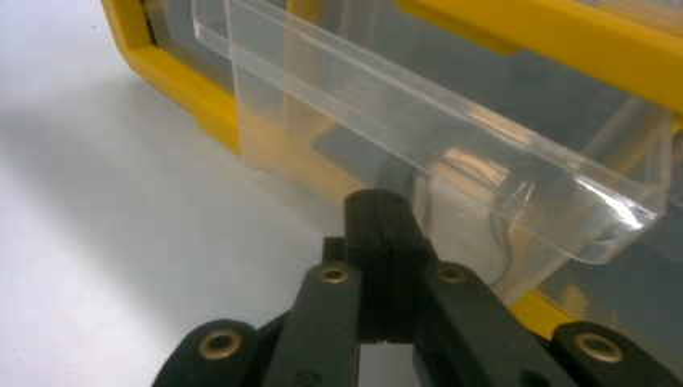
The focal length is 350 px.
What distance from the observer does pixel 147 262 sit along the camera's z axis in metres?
0.151

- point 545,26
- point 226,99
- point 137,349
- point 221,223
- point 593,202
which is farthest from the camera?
point 226,99

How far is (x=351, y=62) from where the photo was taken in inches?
2.94

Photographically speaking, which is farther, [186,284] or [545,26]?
[186,284]

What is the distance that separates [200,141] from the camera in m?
0.203

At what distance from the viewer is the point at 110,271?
0.480ft

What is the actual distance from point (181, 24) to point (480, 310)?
20.7cm

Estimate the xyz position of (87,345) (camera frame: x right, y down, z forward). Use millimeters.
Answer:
(-93, 56, 127)

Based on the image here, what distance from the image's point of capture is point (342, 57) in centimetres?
7.5

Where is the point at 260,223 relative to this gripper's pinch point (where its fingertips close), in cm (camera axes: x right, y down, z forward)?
(-4.9, 0.8, 6.0)

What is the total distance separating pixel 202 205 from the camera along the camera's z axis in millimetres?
175

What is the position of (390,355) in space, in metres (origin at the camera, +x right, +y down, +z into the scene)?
(0.019, 0.063, 0.137)

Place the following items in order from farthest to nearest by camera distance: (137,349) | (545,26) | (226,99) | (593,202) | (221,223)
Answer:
(226,99), (221,223), (137,349), (545,26), (593,202)

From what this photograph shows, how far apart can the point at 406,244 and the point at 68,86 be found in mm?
246

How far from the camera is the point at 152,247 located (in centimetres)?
15.6

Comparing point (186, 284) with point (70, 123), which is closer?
point (186, 284)

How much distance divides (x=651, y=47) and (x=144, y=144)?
0.704 ft

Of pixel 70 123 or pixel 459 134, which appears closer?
pixel 459 134

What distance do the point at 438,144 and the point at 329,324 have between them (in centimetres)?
4.2

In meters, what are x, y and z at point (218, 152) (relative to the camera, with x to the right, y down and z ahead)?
(-0.070, -0.024, 0.200)

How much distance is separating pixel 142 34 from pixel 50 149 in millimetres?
84

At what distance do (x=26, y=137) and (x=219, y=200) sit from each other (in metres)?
0.112

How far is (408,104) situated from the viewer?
0.236 ft

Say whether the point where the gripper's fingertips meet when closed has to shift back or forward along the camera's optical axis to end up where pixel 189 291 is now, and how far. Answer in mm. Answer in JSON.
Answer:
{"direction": "forward", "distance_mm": 34}

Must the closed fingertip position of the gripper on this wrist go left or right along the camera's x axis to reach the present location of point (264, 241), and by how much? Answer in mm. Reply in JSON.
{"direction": "left", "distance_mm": 45}

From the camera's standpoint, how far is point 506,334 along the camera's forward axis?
0.055 m

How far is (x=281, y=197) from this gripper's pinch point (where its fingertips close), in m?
0.082
